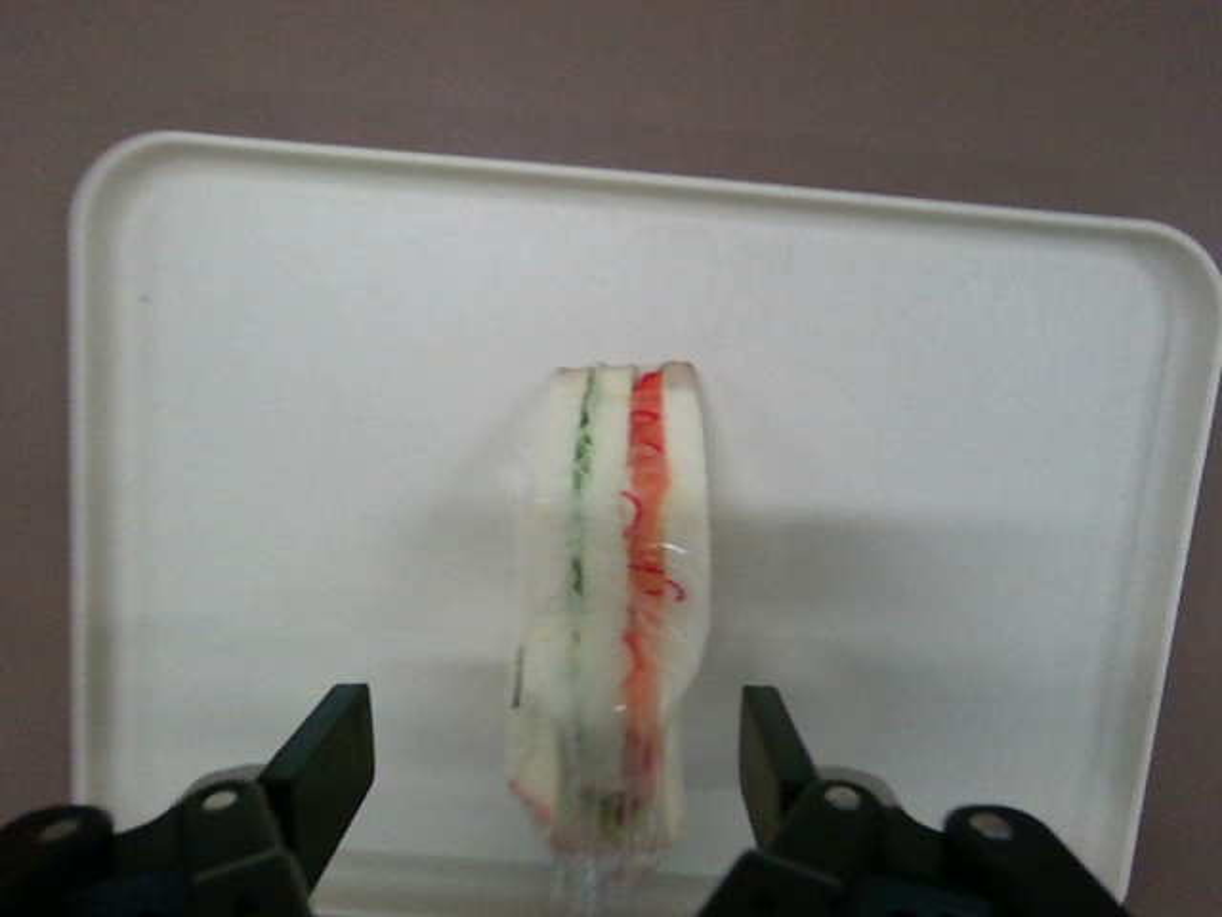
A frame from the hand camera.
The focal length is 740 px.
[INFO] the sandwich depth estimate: 197 mm.
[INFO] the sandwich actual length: 151 mm.
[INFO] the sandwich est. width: 53 mm.
